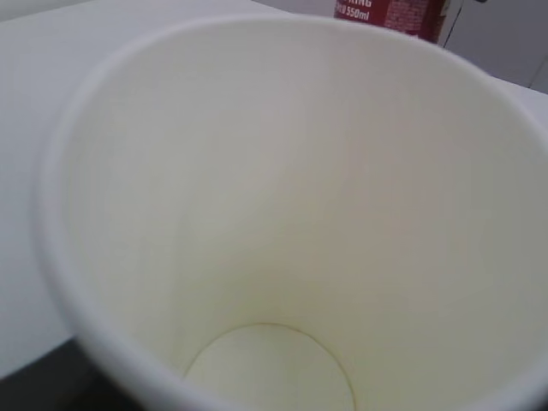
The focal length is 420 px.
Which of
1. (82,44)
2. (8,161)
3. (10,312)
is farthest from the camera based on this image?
(82,44)

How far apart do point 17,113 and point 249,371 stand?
0.24 meters

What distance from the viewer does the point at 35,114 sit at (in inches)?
11.48

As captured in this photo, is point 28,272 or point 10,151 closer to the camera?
point 28,272

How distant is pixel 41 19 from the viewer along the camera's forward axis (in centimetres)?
41.8

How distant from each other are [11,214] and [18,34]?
0.799 ft

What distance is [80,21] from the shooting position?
430 mm

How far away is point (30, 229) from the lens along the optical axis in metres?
0.21

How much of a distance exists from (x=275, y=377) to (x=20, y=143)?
0.705ft

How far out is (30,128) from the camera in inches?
10.97

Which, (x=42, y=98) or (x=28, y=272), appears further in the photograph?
(x=42, y=98)

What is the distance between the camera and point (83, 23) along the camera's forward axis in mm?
430

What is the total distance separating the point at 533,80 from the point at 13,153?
4.499 feet

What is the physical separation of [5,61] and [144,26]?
155 millimetres

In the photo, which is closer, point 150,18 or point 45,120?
point 45,120

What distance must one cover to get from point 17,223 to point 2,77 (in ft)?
0.54

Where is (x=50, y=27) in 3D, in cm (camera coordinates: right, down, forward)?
(-21.3, -15.7, 40.6)

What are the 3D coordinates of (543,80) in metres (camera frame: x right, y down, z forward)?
(0.787, -0.324, 1.243)

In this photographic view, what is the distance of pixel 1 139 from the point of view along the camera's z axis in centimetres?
26.4

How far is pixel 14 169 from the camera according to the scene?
245 mm

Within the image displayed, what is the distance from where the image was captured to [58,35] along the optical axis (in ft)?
1.30

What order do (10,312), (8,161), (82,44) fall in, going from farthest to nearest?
(82,44), (8,161), (10,312)

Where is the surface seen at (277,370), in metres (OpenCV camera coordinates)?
(0.001, 0.068, 0.160)
